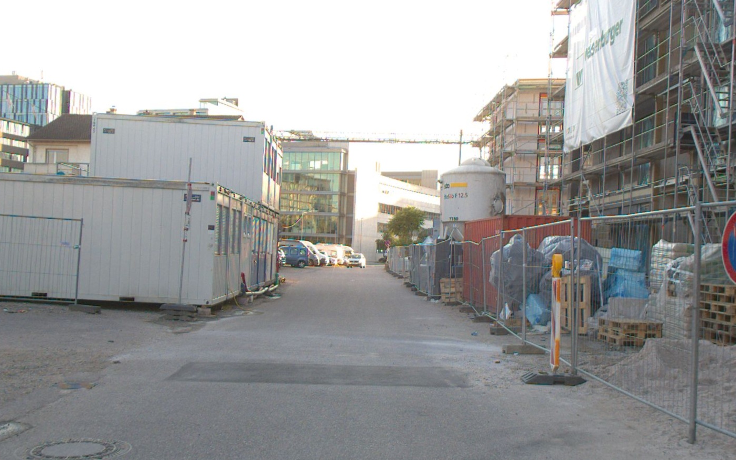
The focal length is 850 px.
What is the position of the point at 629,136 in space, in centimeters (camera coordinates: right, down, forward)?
(978, -333, 3162)

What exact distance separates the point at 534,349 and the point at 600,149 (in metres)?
21.8

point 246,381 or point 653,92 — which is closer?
point 246,381

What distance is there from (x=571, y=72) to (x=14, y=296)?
25.1m

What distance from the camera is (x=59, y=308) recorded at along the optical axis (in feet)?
65.0

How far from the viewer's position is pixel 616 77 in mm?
30164

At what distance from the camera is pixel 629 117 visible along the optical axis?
28.5 metres

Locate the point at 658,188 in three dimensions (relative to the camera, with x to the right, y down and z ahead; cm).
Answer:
(984, -136, 2861)

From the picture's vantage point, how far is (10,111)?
956 inches

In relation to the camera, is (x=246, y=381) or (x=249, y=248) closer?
(x=246, y=381)

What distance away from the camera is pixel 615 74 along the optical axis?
30103 mm

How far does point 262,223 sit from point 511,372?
19.6 m

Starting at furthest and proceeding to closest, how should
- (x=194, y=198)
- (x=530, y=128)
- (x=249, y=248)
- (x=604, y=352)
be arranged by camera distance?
1. (x=530, y=128)
2. (x=249, y=248)
3. (x=194, y=198)
4. (x=604, y=352)

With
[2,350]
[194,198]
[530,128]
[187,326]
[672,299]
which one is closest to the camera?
[2,350]

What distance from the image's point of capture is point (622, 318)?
16806mm

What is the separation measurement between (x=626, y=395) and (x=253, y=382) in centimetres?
433

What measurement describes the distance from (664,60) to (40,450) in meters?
26.5

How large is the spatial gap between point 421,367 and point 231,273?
11.8m

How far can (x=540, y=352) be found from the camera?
1392 centimetres

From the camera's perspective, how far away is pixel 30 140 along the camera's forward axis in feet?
252

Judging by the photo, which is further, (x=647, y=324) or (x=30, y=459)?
(x=647, y=324)

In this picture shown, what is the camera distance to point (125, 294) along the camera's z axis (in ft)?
66.1

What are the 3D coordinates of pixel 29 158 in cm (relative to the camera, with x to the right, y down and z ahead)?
(-3073, -621, 7739)
